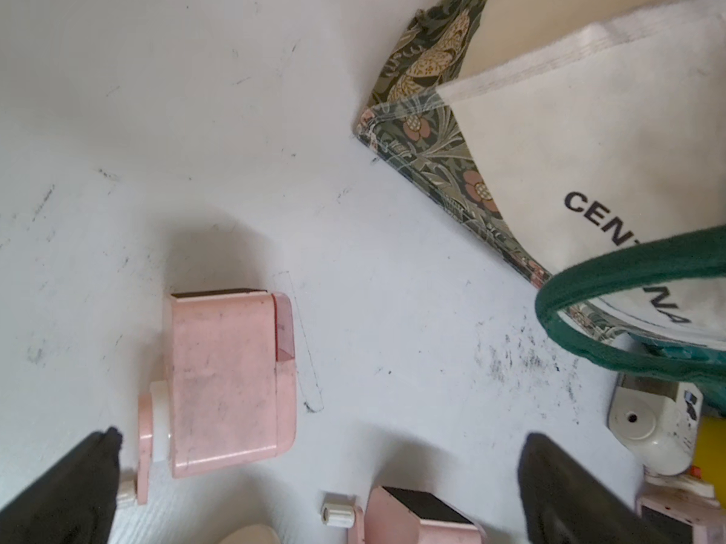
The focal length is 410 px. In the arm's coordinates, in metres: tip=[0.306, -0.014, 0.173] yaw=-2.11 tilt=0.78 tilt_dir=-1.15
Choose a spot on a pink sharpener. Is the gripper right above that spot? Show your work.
Pink sharpener: at (230, 385)
Where the gripper would land: (205, 373)
Error right in the picture ≈ 0.012 m
Error up in the picture ≈ -0.006 m
Picture right, in the arm's axes = (cos(yaw), sin(yaw)) = (cos(-2.11), sin(-2.11)) = (-0.513, -0.858)
Picture up, in the arm's axes = (-sin(yaw), cos(yaw)) = (0.858, -0.513)
Move = error right · picture right + error up · picture up = 0.012 · (-0.513, -0.858) + (-0.006) · (0.858, -0.513) = (-0.011, -0.007) m
New position = tip + move = (0.306, -0.014) + (-0.011, -0.007) = (0.295, -0.021) m
Length of the move = √((-0.011)² + (-0.007)²) = 0.013 m
Lined up (within 0.02 m)? 0.013 < 0.02, so yes
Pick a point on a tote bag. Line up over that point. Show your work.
Tote bag: at (650, 147)
Where the gripper would land: (205, 373)
Error right in the picture ≈ 0.150 m
Error up in the picture ≈ 0.090 m
Picture right, in the arm's axes = (cos(yaw), sin(yaw)) = (cos(-2.11), sin(-2.11)) = (-0.513, -0.858)
Picture up, in the arm's axes = (-sin(yaw), cos(yaw)) = (0.858, -0.513)
Move = error right · picture right + error up · picture up = 0.150 · (-0.513, -0.858) + 0.090 · (0.858, -0.513) = (0.000, -0.175) m
New position = tip + move = (0.306, -0.014) + (0.000, -0.175) = (0.306, -0.189) m
Length of the move = √(0.000² + (-0.175)²) = 0.175 m
Lined up before moving (within 0.02 m)? 0.175 ≥ 0.02, so no
